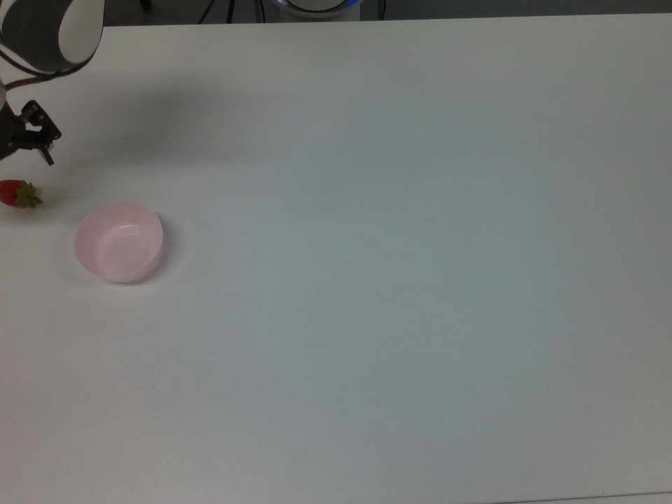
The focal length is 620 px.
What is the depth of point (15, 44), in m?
0.623
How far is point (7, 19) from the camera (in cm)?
61.1
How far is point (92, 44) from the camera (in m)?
0.655
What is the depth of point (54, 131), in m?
0.833
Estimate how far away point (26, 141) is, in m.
0.803
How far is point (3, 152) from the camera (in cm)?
79.6
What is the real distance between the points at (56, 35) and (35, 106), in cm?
21.8
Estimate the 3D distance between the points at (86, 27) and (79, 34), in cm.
1.1
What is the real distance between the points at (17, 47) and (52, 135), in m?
0.227
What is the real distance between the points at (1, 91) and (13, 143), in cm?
9.7
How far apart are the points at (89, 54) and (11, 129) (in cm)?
17.2
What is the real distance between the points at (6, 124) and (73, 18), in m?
0.195
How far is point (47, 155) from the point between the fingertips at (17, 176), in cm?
5.3
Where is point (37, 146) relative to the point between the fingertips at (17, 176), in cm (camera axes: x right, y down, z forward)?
4.4, -3.6, -3.2
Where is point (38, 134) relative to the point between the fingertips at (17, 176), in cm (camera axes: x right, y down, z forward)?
4.2, -5.5, -2.4
